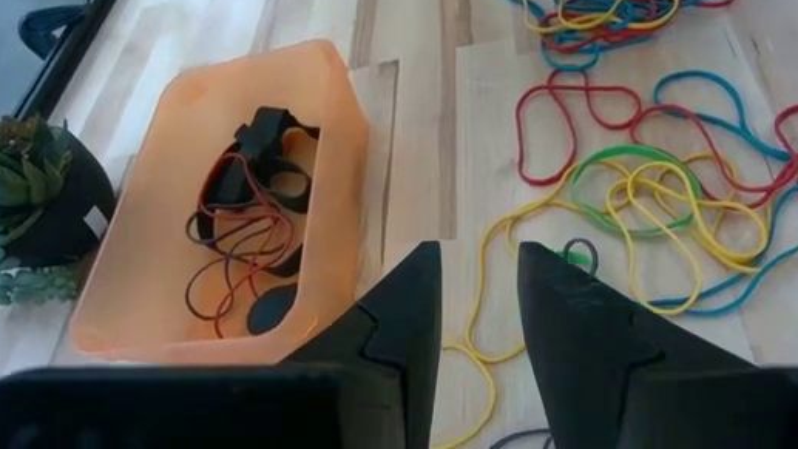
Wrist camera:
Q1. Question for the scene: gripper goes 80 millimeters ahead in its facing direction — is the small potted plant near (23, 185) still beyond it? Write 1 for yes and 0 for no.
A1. 1

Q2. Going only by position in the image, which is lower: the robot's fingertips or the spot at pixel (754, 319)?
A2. The spot at pixel (754, 319).

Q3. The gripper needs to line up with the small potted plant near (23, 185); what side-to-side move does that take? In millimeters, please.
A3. Left by 256 millimeters.

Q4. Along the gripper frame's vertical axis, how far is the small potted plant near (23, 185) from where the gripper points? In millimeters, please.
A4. Down by 51 millimeters.

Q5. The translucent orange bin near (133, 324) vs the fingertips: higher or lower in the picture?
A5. Lower.

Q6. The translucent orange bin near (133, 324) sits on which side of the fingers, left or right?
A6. Left.

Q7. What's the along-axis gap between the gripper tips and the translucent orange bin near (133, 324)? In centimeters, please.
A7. 13.2 centimeters.

